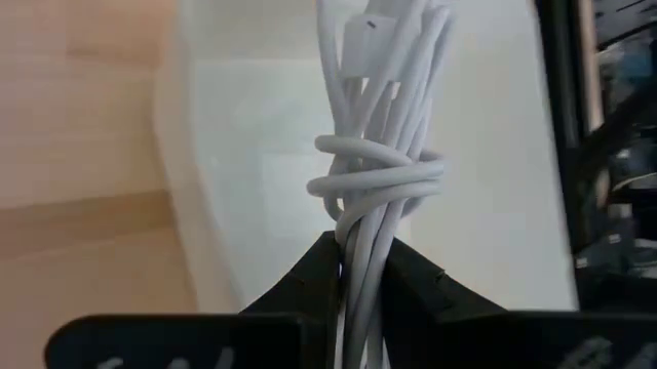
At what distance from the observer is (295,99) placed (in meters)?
0.158

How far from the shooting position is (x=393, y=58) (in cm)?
8.7

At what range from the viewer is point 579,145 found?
313mm

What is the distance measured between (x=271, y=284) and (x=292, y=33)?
118mm

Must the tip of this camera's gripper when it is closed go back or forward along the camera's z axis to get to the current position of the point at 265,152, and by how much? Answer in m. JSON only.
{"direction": "forward", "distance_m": 0.039}

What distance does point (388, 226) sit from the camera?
3.47 inches

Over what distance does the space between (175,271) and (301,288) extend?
80mm

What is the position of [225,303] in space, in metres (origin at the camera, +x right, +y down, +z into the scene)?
(-0.041, 0.048, 0.136)

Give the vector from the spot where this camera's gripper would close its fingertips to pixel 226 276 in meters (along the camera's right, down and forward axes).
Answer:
(-0.051, 0.019, 0.027)

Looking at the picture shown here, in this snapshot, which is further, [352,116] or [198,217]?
[198,217]

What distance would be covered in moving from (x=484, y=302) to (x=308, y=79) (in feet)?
0.432

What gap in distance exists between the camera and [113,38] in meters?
0.115

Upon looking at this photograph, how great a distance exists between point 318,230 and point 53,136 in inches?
4.29

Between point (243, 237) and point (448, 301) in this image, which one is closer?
point (448, 301)

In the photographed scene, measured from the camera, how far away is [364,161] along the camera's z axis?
0.091 m

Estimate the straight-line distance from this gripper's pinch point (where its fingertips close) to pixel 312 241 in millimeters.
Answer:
56

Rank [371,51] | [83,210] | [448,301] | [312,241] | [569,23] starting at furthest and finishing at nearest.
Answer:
[569,23] → [312,241] → [83,210] → [371,51] → [448,301]

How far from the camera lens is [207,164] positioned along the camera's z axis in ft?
0.437

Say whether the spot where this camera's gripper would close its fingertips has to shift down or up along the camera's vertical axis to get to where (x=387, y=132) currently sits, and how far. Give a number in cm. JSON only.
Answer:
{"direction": "up", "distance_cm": 3.3}

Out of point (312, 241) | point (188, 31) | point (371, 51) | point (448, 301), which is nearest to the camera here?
point (448, 301)

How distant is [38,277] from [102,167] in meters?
0.038

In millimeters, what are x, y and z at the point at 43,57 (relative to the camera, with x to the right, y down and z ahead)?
(-89, -41, 103)

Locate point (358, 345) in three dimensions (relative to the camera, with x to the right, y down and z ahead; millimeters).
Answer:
(8, 41, 84)

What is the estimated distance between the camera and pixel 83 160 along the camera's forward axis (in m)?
0.109

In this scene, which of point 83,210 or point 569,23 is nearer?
point 83,210

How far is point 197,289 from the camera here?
0.426 ft

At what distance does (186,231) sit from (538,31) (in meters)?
0.366
